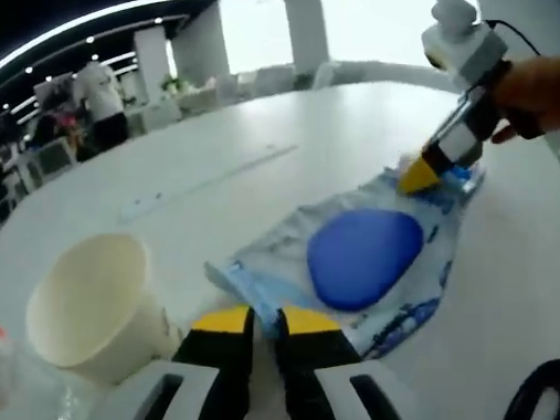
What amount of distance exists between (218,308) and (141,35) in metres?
5.945

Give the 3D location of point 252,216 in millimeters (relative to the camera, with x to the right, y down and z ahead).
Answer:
(-27, 6, 232)

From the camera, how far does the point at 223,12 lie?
3080mm

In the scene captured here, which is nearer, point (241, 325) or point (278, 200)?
point (241, 325)

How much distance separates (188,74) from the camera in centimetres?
508.2

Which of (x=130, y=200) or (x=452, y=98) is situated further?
(x=452, y=98)

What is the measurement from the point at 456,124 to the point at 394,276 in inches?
5.23

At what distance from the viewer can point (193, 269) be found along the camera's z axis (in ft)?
0.583

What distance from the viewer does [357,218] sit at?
18.7 cm

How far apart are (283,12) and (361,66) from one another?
1.413 meters

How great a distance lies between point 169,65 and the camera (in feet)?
13.875

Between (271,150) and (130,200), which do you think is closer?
(130,200)

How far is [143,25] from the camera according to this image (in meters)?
3.201

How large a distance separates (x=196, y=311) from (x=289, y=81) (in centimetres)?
251.1

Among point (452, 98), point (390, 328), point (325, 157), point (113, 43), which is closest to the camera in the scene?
point (390, 328)

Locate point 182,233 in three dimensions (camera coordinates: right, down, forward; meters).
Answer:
(-0.096, 0.024, 0.218)

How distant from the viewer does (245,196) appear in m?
0.266

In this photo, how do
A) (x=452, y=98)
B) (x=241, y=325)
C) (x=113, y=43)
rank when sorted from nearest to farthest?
(x=241, y=325), (x=452, y=98), (x=113, y=43)

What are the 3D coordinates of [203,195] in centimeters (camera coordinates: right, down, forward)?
(-9.4, -1.8, 27.9)

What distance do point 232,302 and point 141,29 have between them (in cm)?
599.7

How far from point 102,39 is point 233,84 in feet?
12.521

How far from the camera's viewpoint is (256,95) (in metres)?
2.281

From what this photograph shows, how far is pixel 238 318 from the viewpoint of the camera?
0.304 feet
